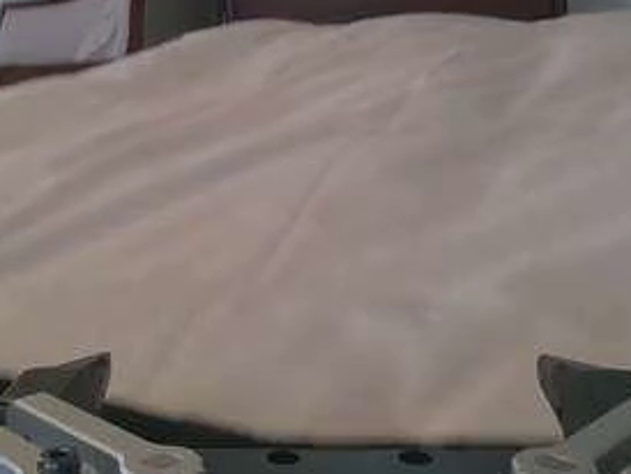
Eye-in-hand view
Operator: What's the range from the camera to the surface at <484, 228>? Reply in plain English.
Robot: It's 44.2 cm away.
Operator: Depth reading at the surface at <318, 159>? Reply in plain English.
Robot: About 56.4 cm.
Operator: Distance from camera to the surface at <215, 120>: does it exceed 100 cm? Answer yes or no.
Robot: No.
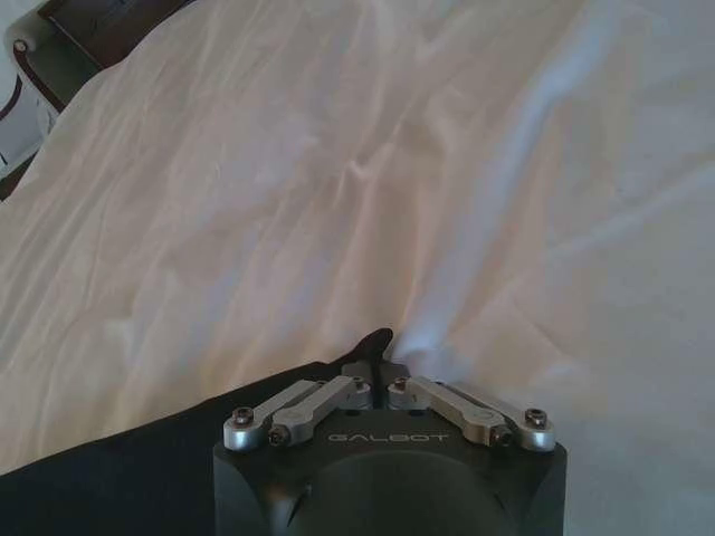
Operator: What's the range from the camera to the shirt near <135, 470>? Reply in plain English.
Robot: It's 24.3 cm away.
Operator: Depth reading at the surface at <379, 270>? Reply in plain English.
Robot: About 25.7 cm.
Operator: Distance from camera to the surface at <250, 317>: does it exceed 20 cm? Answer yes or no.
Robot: Yes.
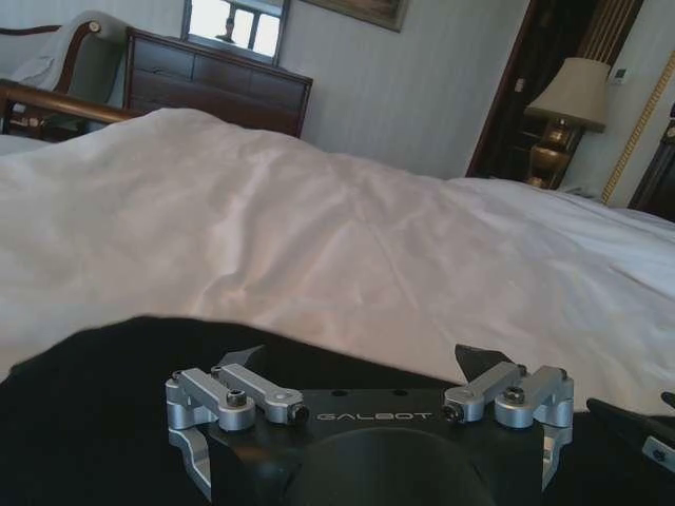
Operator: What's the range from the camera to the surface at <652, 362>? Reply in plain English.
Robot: It's 48.4 cm away.
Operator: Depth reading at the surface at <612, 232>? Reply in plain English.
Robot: About 96.6 cm.
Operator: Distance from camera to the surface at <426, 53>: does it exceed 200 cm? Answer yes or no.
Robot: Yes.
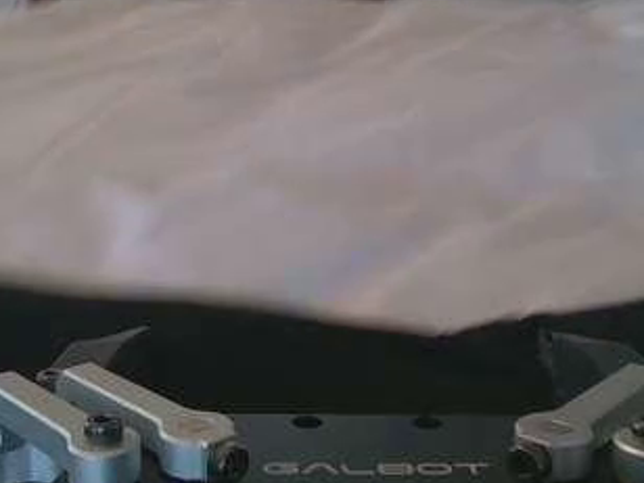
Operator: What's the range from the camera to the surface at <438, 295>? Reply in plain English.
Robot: It's 26.9 cm away.
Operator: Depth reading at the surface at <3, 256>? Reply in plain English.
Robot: About 28.2 cm.
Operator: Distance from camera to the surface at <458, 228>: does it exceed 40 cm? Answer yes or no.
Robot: No.
